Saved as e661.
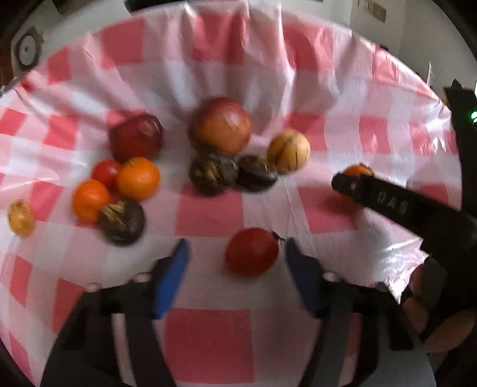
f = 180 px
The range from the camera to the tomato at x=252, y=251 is 109 millimeters.
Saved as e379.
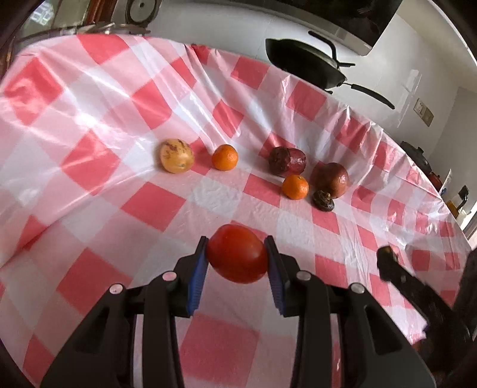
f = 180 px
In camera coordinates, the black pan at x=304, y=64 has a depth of 414 millimeters.
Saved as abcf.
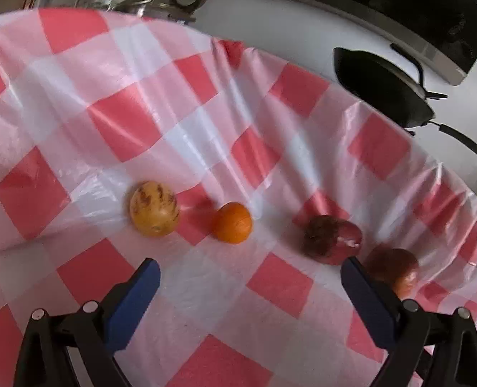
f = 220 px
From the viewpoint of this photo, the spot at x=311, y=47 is 664 millimeters away.
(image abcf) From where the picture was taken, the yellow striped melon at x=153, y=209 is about 162 millimeters away.
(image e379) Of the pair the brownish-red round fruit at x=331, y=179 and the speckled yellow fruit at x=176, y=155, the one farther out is the brownish-red round fruit.
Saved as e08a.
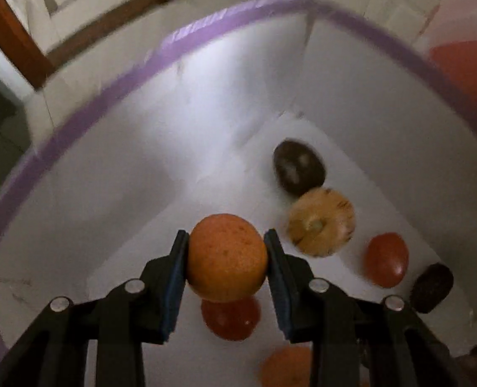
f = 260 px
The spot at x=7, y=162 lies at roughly 730 millimeters from the camera.
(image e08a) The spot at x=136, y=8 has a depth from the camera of 940 millimeters.
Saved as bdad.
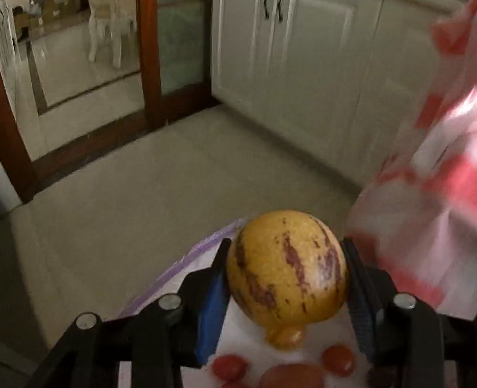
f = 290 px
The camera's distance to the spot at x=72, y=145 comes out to 1267 millimeters.
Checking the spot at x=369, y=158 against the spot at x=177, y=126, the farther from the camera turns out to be the spot at x=177, y=126.
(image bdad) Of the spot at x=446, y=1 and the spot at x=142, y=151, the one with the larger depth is the spot at x=142, y=151.
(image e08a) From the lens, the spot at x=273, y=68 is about 145 millimeters away.
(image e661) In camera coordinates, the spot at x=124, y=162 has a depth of 161 millimeters.
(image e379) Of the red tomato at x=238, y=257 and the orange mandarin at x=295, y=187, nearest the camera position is the red tomato.
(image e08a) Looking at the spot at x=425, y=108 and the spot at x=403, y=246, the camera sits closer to the spot at x=425, y=108.
